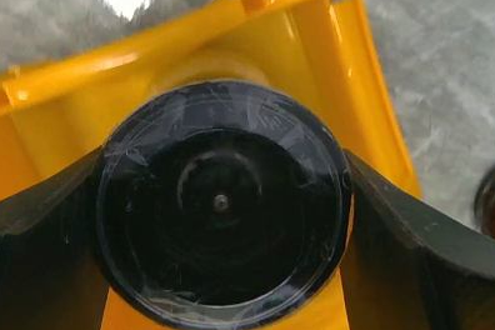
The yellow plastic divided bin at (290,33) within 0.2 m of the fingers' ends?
yep
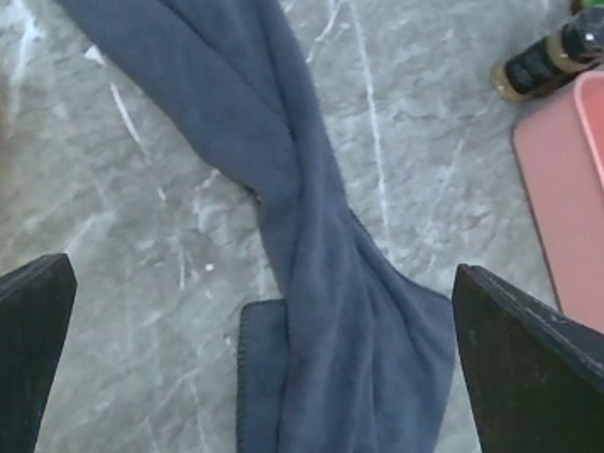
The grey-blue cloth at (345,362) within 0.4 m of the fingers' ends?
yep
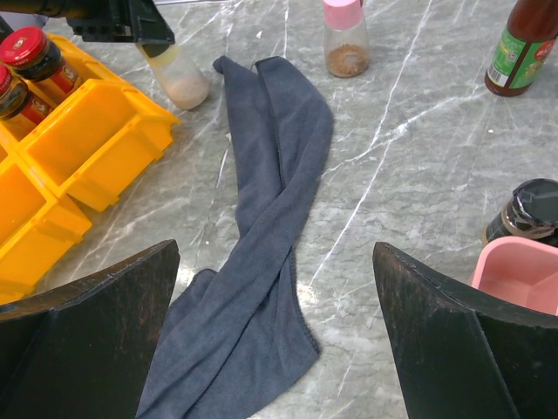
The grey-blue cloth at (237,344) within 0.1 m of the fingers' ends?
nope
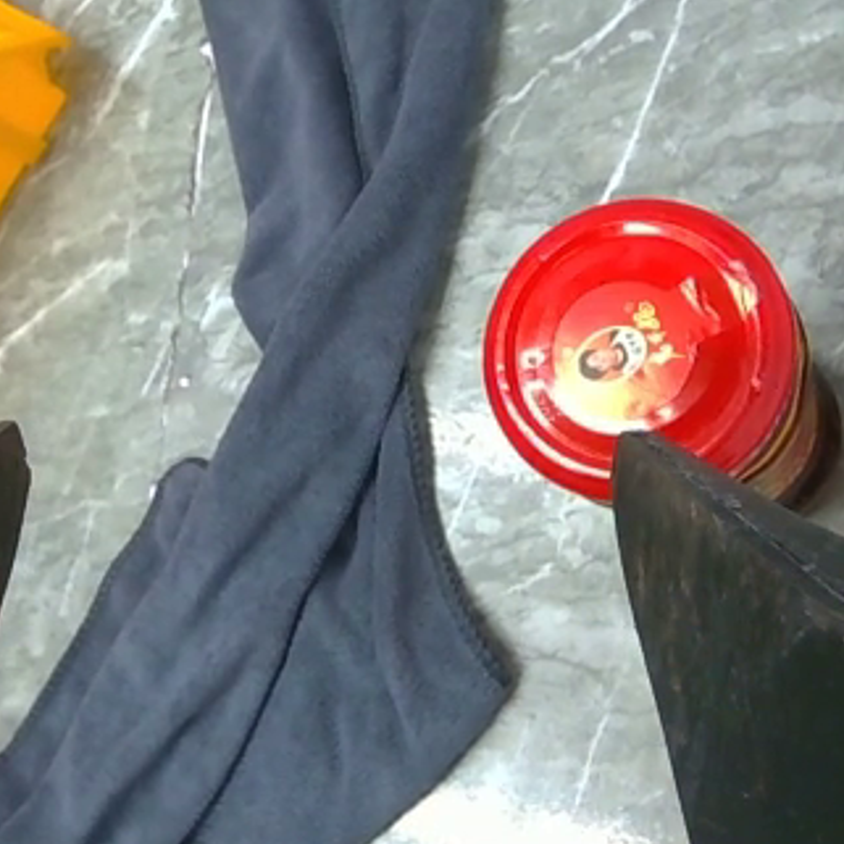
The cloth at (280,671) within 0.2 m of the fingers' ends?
nope
